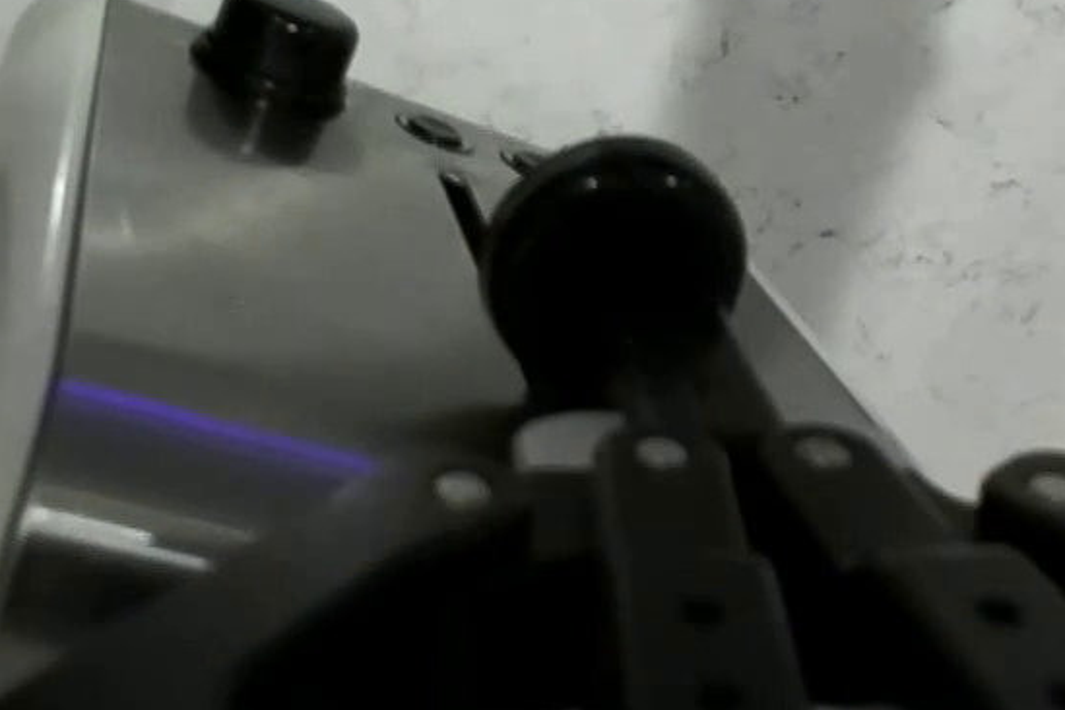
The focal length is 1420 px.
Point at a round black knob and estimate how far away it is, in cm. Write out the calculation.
Location: (276, 47)
Endpoints: (208, 27), (348, 65)
Apparent span = sqrt((348 - 208)^2 + (65 - 27)^2) = 145 px
Actual span ≈ 2.5 cm
Distance from the camera = focal length * actual span / apparent span = 1420 * 2.5 / 145 = 24.5 cm
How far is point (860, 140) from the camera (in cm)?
33.6
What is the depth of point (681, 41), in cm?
31.8
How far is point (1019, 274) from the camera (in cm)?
35.9
